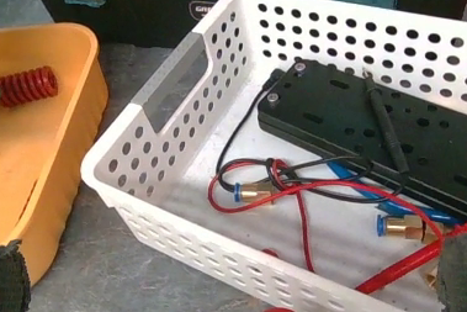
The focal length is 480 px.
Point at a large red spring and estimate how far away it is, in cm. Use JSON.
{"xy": [25, 86], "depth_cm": 43.5}
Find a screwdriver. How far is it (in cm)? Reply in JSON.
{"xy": [383, 278], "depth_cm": 27.9}
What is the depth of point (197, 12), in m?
0.42
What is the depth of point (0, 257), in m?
0.09
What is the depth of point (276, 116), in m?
0.36
